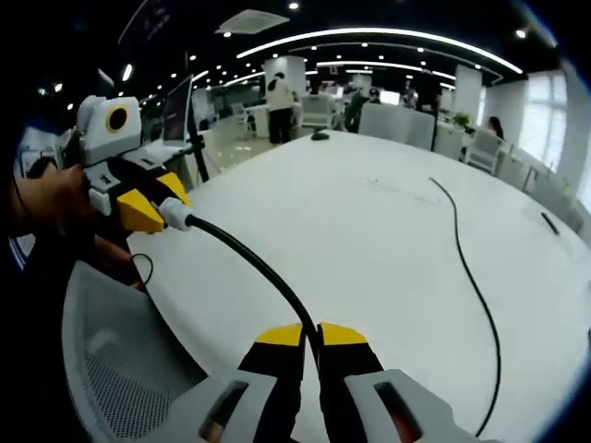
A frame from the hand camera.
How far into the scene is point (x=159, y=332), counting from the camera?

It's 0.215 m away.

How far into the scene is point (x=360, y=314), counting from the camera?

It's 0.244 m away.

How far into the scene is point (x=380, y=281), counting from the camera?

It's 0.283 m away.

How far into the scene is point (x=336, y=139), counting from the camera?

It's 0.935 m away.

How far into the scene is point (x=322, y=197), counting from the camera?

It's 0.482 m away.

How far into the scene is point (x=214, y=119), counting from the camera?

It's 4.434 m away.

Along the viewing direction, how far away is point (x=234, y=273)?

Its depth is about 0.312 m.

